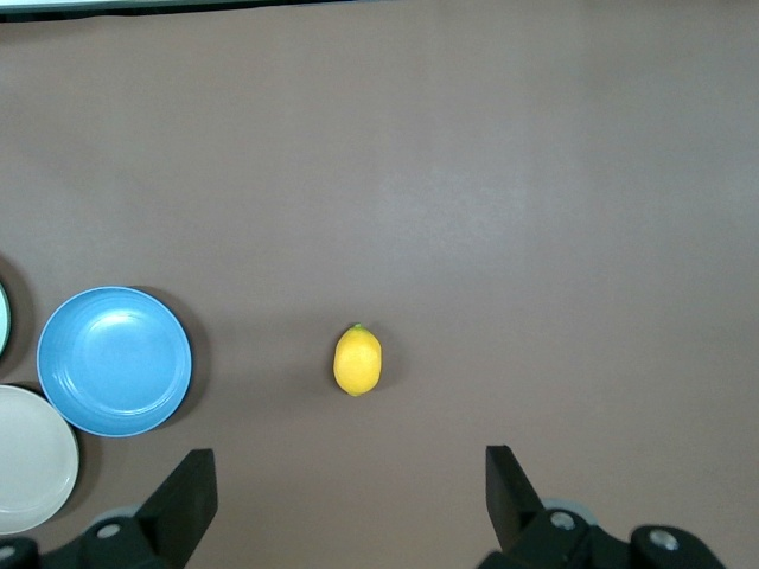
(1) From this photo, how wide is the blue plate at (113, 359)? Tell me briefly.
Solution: Best guess: 0.196 m.
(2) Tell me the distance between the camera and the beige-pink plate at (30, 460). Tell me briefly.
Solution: That's 0.601 m.
